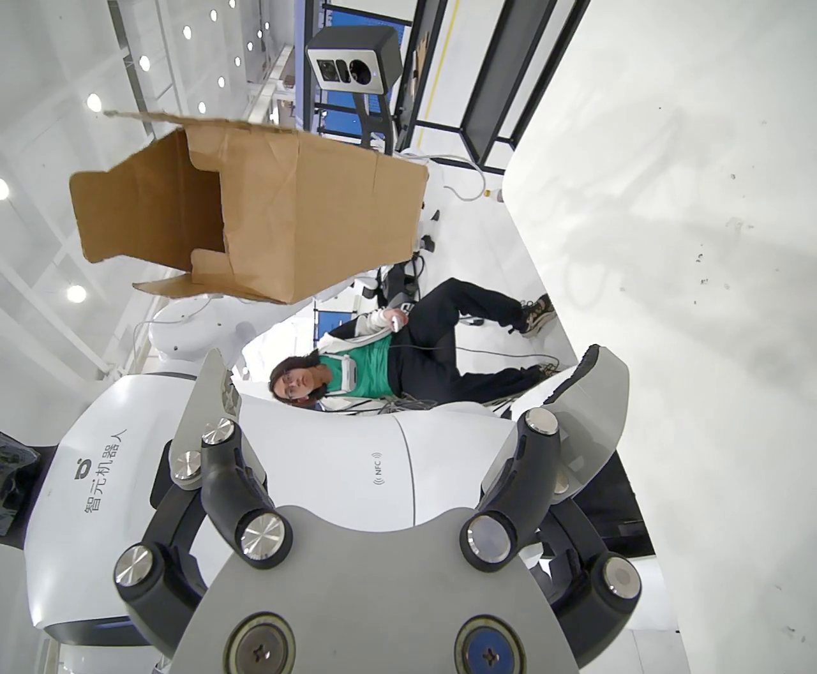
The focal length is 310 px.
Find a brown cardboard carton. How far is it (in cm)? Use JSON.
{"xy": [273, 214], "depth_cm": 14.3}
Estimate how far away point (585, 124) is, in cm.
35.2
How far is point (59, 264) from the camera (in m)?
2.847
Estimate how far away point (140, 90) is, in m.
3.287
